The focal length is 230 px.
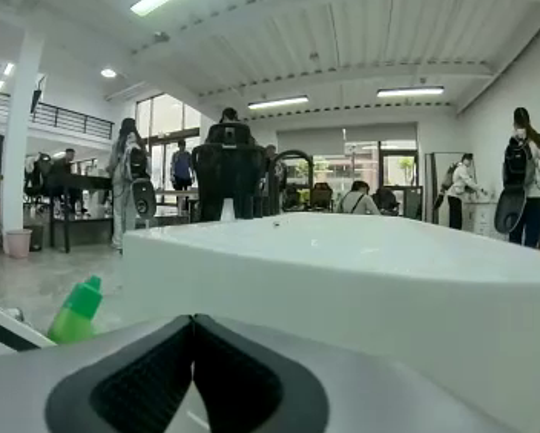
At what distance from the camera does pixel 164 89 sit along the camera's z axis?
11.452 ft

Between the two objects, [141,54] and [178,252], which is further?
[141,54]

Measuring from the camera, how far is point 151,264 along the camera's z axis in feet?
1.05

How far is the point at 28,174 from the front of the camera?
3178 mm

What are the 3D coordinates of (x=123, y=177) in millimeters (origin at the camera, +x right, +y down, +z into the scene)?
(-1543, -421, 2114)

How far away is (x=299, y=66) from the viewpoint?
3599mm

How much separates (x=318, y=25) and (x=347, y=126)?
2666 millimetres

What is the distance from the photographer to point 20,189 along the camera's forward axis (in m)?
1.44

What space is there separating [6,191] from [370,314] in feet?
9.31

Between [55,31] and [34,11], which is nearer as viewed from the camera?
[34,11]

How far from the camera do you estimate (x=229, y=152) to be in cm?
150.1

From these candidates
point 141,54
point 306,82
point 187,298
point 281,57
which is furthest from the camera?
point 306,82

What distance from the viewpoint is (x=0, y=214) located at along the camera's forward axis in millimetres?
1305

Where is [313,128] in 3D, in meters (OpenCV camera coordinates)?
(1.033, -1.922, 5.145)

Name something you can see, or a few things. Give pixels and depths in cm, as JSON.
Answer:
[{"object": "bottle", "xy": [75, 312], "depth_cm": 15.7}]

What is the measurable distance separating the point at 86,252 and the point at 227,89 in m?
3.98

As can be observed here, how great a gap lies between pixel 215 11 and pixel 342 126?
3.61 m

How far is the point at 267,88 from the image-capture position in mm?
4133
